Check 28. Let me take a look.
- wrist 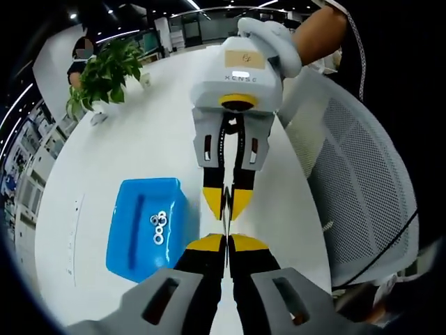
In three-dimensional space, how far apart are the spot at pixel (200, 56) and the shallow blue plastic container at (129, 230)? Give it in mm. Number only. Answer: 1259
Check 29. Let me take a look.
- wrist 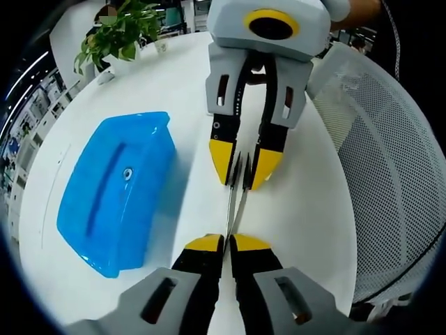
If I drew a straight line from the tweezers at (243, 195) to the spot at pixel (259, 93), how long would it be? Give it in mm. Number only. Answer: 200
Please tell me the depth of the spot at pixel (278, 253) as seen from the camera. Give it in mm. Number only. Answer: 113
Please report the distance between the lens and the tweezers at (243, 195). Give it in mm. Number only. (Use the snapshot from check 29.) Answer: 145
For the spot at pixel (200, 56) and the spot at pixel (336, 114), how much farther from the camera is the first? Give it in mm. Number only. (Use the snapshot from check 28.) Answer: 706
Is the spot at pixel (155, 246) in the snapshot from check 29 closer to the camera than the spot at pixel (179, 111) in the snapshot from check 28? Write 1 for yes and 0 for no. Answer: 1
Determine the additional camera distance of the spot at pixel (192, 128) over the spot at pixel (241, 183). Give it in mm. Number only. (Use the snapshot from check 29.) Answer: 47
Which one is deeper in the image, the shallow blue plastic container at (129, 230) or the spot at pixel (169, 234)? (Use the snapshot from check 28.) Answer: shallow blue plastic container at (129, 230)
